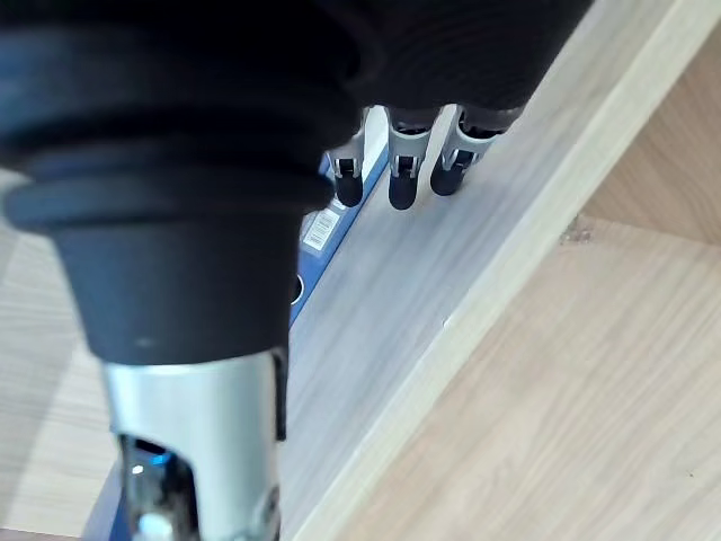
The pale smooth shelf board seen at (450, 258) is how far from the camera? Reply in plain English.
The range from the camera to the pale smooth shelf board seen at (450, 258) is 154 millimeters.
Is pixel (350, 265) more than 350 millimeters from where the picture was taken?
Nope.
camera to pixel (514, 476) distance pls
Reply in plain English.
Looking through the camera, pixel (514, 476) is about 300 millimeters away.
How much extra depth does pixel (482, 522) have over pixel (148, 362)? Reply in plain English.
Seen from the camera, pixel (482, 522) lies further off than pixel (148, 362) by about 245 millimeters.
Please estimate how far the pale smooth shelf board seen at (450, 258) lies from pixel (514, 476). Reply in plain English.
Straight-line distance, the pale smooth shelf board seen at (450, 258) to pixel (514, 476): 254 millimeters.
